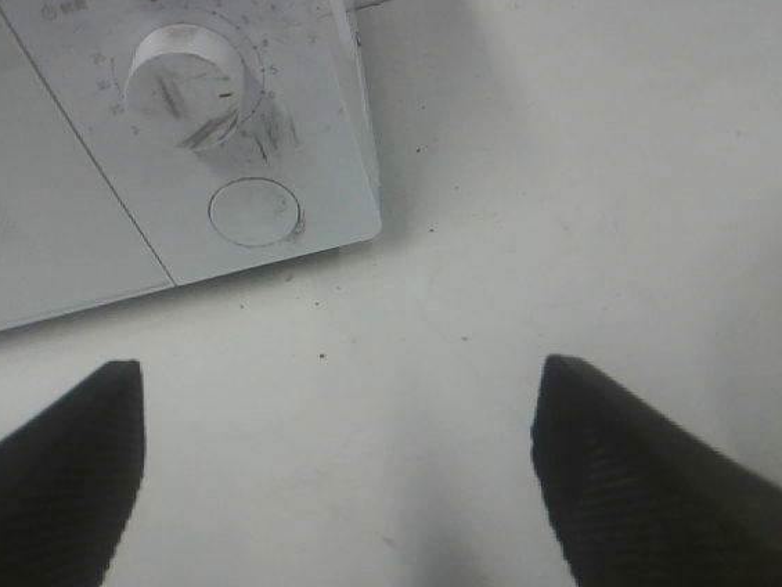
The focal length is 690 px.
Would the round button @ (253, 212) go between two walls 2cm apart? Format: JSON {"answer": false}
